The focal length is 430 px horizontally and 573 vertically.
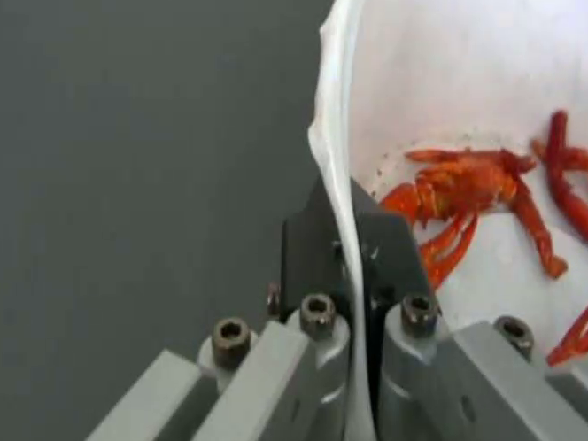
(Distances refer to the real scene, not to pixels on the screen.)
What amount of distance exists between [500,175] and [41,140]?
0.23m

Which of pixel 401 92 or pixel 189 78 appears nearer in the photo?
pixel 401 92

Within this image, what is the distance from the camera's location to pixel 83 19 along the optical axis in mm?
260

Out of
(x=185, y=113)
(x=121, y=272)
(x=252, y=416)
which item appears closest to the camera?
(x=252, y=416)

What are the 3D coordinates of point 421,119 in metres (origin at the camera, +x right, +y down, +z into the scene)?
(0.063, -0.037, 0.208)

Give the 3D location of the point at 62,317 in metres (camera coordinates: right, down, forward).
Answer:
(-0.097, 0.030, 0.182)

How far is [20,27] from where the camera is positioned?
0.25 meters

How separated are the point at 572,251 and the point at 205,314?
6.82 inches

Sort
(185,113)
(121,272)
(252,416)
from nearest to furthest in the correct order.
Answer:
(252,416), (121,272), (185,113)

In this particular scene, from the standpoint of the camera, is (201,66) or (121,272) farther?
(201,66)

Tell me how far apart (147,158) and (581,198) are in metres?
0.22

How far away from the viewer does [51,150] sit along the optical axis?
0.22 m

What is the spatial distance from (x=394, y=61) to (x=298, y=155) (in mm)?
62

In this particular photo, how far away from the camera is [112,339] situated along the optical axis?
0.18 meters

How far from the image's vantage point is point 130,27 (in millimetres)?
260

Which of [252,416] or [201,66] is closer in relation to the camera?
[252,416]

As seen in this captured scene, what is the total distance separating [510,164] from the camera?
21.3cm

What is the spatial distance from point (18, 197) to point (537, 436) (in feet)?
0.73

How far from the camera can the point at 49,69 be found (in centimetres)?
24.1

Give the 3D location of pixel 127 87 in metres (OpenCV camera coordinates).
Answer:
(-0.092, -0.056, 0.238)

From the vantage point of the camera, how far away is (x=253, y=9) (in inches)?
10.74

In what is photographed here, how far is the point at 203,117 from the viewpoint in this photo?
233 millimetres
